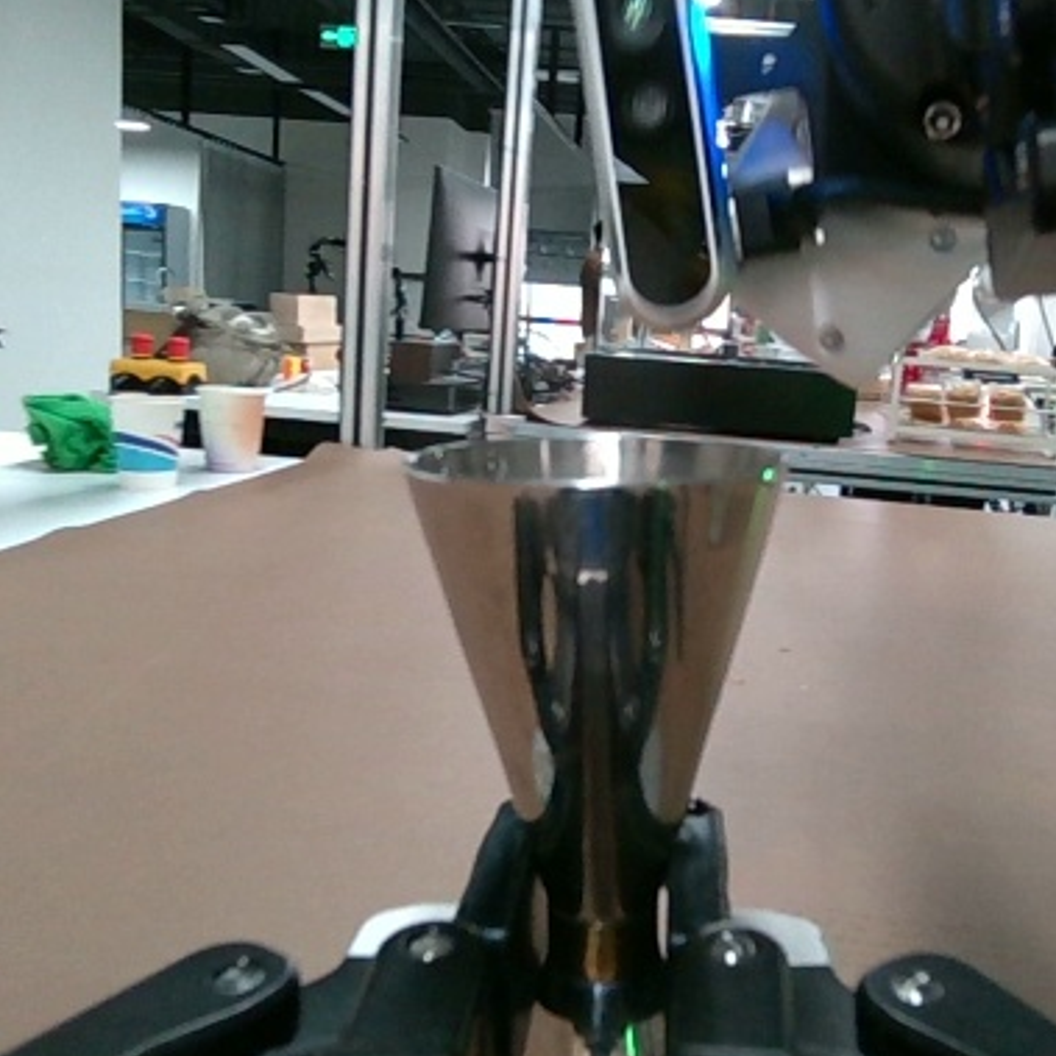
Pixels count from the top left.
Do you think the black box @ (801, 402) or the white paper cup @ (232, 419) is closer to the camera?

white paper cup

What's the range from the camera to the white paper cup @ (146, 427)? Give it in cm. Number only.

108.9

